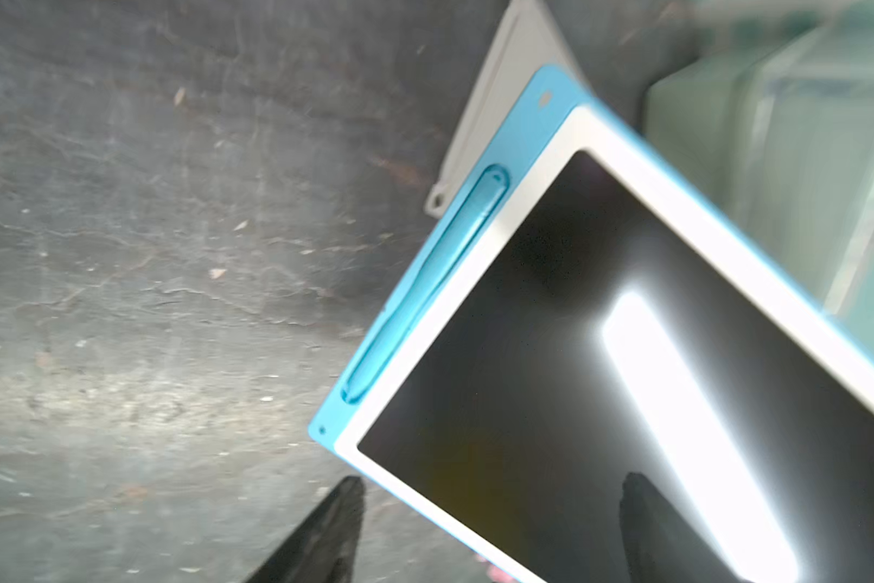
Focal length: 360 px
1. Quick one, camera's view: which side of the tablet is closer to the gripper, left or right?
left
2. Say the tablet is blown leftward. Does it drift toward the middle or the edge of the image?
the middle
